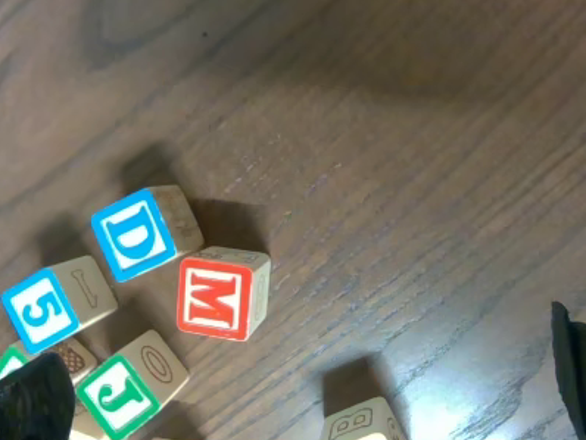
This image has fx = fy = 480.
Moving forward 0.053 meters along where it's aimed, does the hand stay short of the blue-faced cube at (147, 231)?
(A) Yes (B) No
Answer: (A)
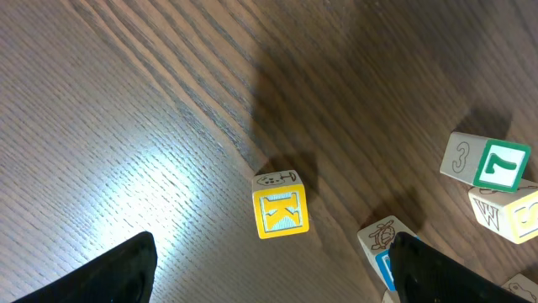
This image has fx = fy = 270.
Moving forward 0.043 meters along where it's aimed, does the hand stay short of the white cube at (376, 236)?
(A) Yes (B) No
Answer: (A)
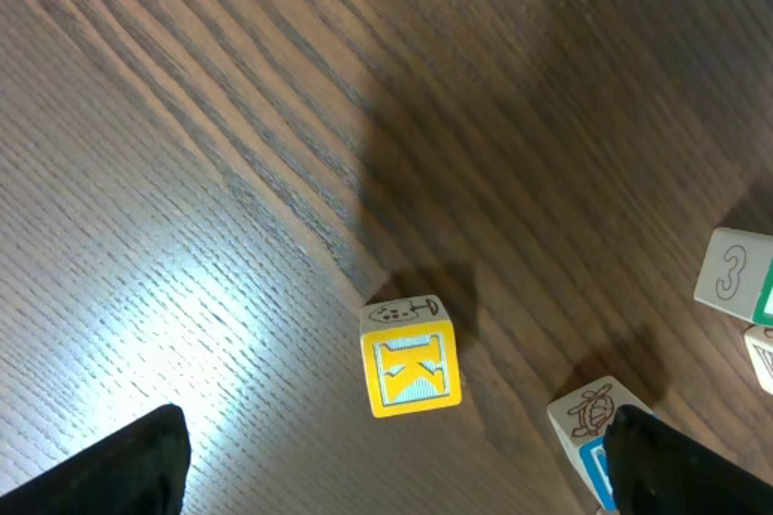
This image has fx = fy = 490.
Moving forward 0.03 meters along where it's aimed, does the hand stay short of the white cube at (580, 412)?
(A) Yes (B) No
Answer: (A)
